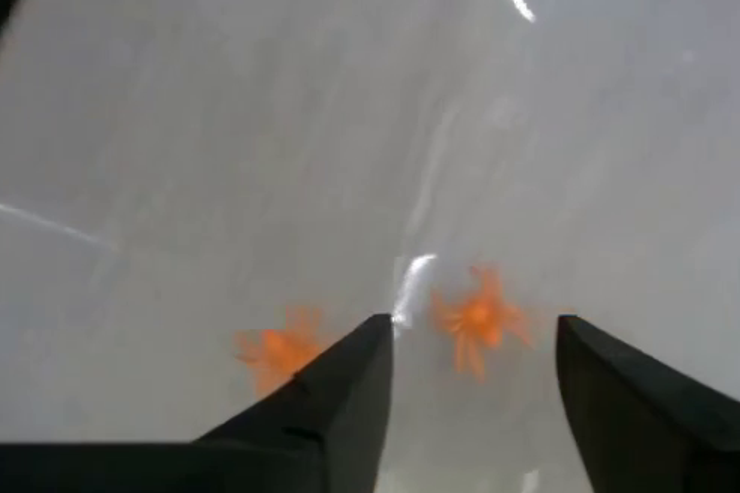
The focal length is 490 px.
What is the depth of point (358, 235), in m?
0.161
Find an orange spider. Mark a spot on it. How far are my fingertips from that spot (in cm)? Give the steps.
Where the fingertips would meet: pixel (486, 344), depth ~ 10.9 cm
Orange spider: pixel (289, 347), depth ~ 15.5 cm
Ahead = object depth - fingertip depth = 15.5 - 10.9 = 4.6 cm
Right of the fingertips ~ -5.8 cm
Down from the fingertips ~ 0.9 cm
Straight-line distance = sqrt(ahead**2 + right**2 + down**2) = sqrt(4.6**2 + (-5.8)**2 + 0.9**2) = 7.5 cm
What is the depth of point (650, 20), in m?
0.171
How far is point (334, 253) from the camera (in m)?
0.161
